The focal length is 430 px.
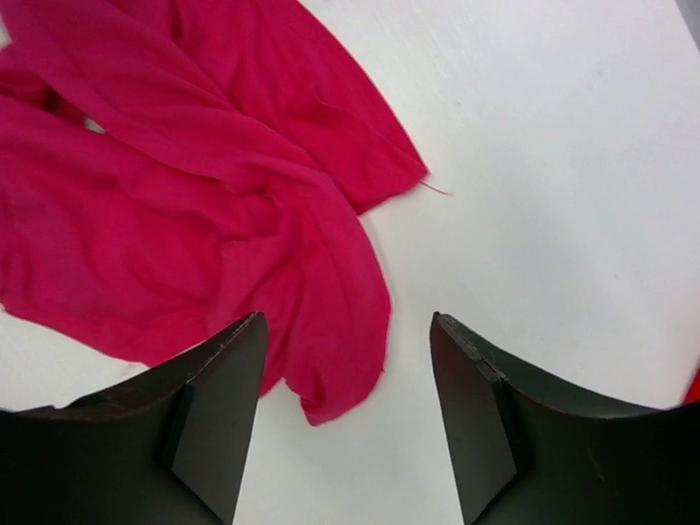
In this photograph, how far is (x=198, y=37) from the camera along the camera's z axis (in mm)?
321

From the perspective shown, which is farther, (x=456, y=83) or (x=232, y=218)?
(x=456, y=83)

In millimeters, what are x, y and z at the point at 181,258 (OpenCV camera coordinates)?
(-123, -2, 319)

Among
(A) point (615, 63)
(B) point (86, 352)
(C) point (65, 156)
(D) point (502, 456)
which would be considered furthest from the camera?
(A) point (615, 63)

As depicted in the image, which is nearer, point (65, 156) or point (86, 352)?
point (65, 156)

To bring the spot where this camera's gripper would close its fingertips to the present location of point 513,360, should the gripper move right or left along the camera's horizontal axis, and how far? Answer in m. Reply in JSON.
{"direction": "right", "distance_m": 0.038}

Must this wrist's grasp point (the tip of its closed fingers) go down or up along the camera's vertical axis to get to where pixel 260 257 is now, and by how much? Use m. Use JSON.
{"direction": "up", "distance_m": 0.023}

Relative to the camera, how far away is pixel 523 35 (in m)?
0.358

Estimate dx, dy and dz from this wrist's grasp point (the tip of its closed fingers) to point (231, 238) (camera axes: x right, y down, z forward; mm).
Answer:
(-82, -36, 158)

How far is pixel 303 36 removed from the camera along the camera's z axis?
0.335 meters

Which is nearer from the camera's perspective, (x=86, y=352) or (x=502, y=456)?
(x=502, y=456)

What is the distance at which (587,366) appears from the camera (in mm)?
388

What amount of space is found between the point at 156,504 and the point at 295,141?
29.9cm

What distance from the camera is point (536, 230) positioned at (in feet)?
1.223

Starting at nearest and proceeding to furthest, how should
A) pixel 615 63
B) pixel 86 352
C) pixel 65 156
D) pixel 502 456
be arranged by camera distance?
pixel 502 456
pixel 65 156
pixel 86 352
pixel 615 63

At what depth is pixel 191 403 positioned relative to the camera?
0.256ft

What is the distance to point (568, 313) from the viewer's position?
382mm

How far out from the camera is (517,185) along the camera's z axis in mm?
368

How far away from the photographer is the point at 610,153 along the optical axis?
1.230ft

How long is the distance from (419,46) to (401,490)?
37.8 cm

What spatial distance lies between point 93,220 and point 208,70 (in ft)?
0.458

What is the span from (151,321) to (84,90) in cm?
17.2

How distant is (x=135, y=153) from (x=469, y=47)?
0.275m

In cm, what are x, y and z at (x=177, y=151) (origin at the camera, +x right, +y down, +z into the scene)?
(-11.9, -7.7, 30.2)

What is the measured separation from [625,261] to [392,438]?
0.261 meters

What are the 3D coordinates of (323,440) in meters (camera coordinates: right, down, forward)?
(-0.020, 0.153, 0.366)

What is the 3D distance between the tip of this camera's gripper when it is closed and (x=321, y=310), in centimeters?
16.9
